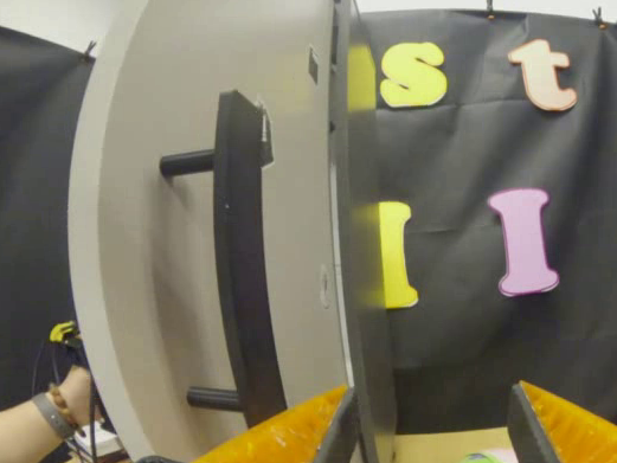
Find the distance between the spot at (x=492, y=187) and the camera. Answer in a sentence.
Measured from the camera, the spot at (x=492, y=187) is 86.9 centimetres away.
the depth at the spot at (x=419, y=180)? Answer in a sentence.
Seen from the camera, the spot at (x=419, y=180) lies at a depth of 94.0 centimetres.
distance from the spot at (x=591, y=338) to the spot at (x=386, y=191)? Answer in a sentence.
Taking depth into account, the spot at (x=591, y=338) and the spot at (x=386, y=191) are 70.6 centimetres apart.
